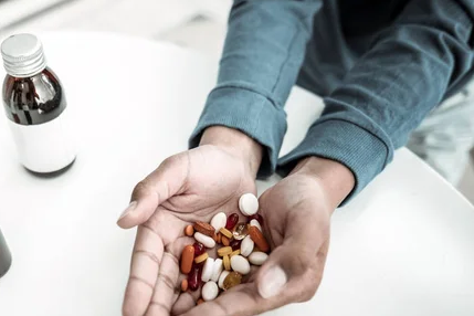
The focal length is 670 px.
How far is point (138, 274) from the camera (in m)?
0.452
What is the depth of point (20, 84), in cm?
48.0
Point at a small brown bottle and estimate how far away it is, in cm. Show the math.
Pixel: (35, 107)
Opposite edges: (17, 34), (53, 172)
Span in the image = √((53 − 17)² + (172 − 34)²) = 143 px
Actual span ≈ 10.5 cm
Depth = focal length × actual span / span in the image = 670 × 10.5 / 143 = 49.2 cm
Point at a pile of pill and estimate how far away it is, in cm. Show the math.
Pixel: (227, 248)
Opposite edges: (186, 291), (257, 202)
Span in the image = √((257 − 186)² + (291 − 202)²) = 114 px
Actual span ≈ 8.3 cm
Depth = focal length × actual span / span in the image = 670 × 8.3 / 114 = 48.8 cm
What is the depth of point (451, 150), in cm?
65.9
